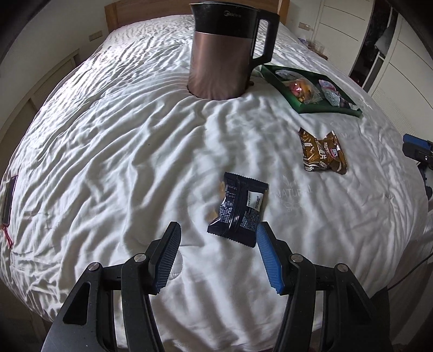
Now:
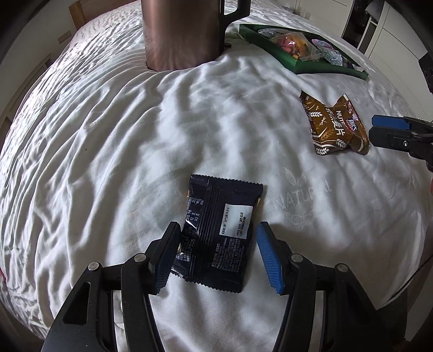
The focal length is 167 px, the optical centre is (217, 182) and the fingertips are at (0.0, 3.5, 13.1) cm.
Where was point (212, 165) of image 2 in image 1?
[240, 168]
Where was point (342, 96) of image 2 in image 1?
[330, 132]
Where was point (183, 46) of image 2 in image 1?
[219, 81]
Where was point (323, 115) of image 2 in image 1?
[312, 145]
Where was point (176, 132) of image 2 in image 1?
[219, 146]
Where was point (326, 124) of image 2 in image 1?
[313, 152]
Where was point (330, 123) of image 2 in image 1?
[316, 151]
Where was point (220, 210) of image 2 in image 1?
[244, 193]
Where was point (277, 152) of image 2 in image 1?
[279, 166]
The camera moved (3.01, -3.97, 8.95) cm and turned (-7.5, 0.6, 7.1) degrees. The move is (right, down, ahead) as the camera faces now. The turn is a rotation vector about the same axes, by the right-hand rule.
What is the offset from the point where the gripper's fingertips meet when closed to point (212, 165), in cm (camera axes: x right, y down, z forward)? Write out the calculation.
Same point in image 1: (240, 168)
Lens distortion: small
Without the rotation = (240, 168) rotated by (7.5, -0.6, -7.1) degrees = (235, 143)
Shift in x = 235 - 212 = 23 px
Pixels from centre = 235 - 217 = 18 px
Depth = (focal length * move right - pixels from centre * move ahead) / shift = (167 * 3.01 - 18 * 8.95) / 23 = (502.67 - 161.1) / 23 = 341.57 / 23 = 14.9 cm
Right of the camera = (x - centre x) * depth / focal length = (212 - 217) * 14.9 / 167 = -0.4 cm
Down from the camera = (y - centre y) * depth / focal length = (165 - 182) * 14.9 / 167 = -1.5 cm
Offset = (right, down, depth) - fingertips = (-0.4, -1.5, 14.9) - (0.0, 3.5, 13.1) = (-0.4, -5.0, 1.8) cm
Is that point where the fingertips would close? no
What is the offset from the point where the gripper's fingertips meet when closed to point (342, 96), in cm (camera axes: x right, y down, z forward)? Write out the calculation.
Same point in image 1: (330, 132)
Lens distortion: too large to triangulate
Depth by eye ≈ 16.9 cm
Right of the camera ≈ 18.5 cm
Down from the camera ≈ -12.7 cm
Offset = (right, down, depth) - fingertips = (18.5, -12.7, 16.9) - (0.0, 3.5, 13.1) = (18.5, -16.2, 3.8) cm
Is that point where the fingertips would close? no
